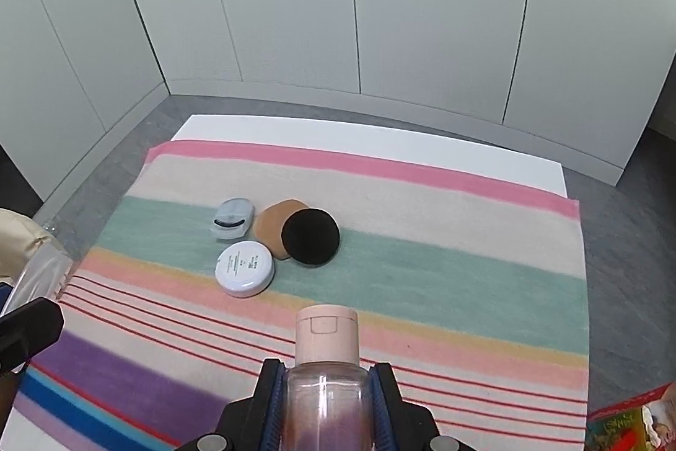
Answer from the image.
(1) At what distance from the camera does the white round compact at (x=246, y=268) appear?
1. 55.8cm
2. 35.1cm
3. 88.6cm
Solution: 2
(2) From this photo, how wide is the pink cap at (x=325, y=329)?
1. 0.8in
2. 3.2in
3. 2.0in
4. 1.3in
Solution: 1
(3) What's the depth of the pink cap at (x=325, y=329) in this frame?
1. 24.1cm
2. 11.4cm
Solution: 2
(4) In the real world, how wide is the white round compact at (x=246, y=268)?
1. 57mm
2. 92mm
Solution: 1
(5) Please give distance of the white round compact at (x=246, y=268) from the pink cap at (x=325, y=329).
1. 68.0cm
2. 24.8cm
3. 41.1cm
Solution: 2
